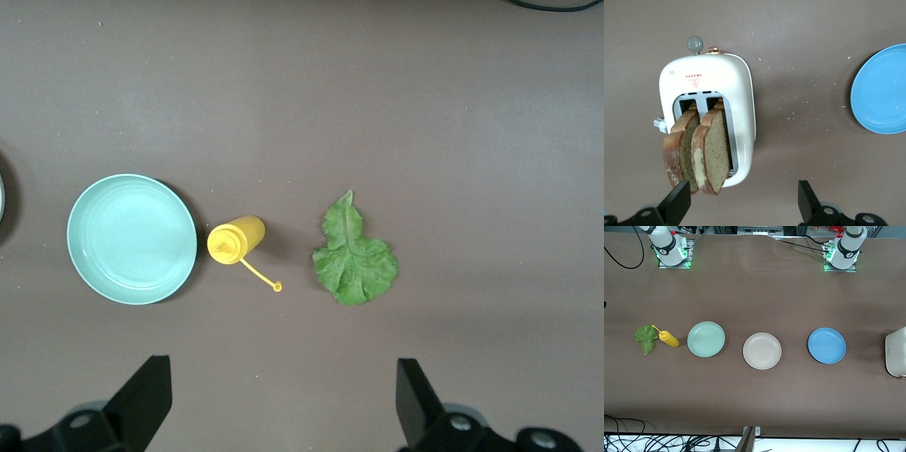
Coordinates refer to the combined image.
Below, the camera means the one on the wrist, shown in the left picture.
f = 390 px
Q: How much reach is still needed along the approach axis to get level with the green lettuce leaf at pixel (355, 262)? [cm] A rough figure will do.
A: about 41 cm
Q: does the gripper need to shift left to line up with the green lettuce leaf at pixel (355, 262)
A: no
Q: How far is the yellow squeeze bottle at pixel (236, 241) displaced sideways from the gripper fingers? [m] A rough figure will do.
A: 0.07 m to the left
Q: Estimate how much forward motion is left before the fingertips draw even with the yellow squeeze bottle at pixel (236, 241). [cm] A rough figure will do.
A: about 28 cm
